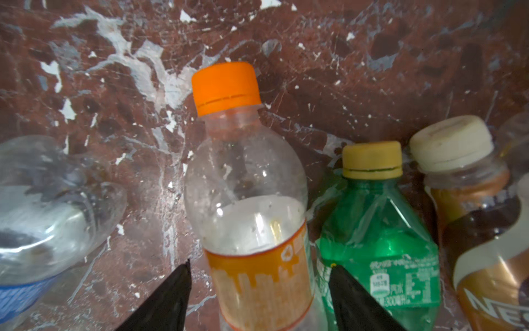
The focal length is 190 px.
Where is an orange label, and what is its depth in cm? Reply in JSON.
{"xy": [263, 282], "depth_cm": 8.2}
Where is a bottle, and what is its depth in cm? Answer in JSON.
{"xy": [375, 239], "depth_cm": 10.6}
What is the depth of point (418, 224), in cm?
10.6
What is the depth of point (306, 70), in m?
0.116
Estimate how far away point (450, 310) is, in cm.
15.7
